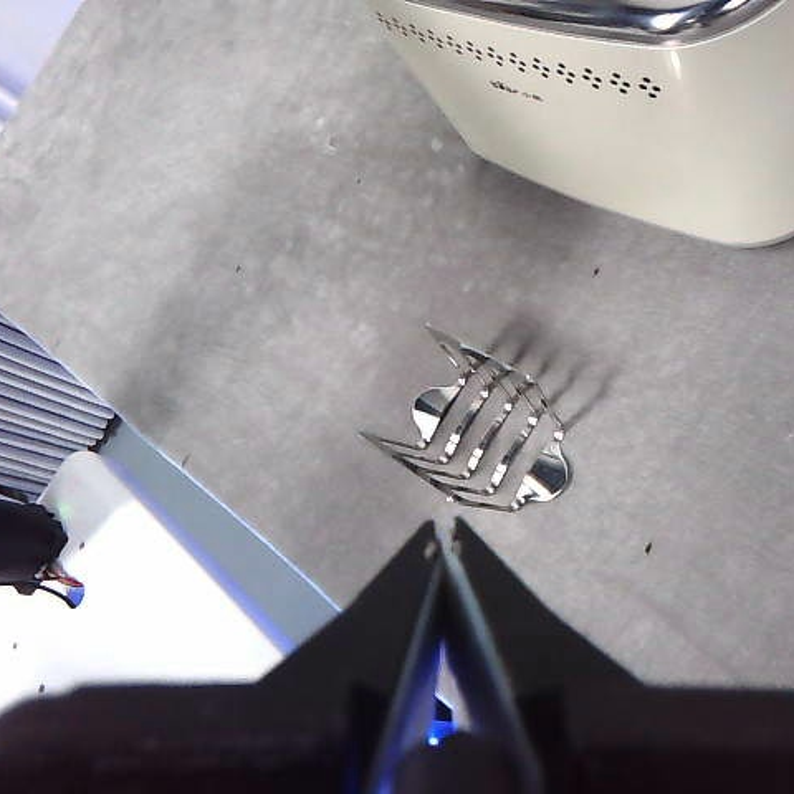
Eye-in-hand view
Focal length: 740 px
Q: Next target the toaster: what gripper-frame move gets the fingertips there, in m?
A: 0.106 right; 0.066 up; 0.212 forward
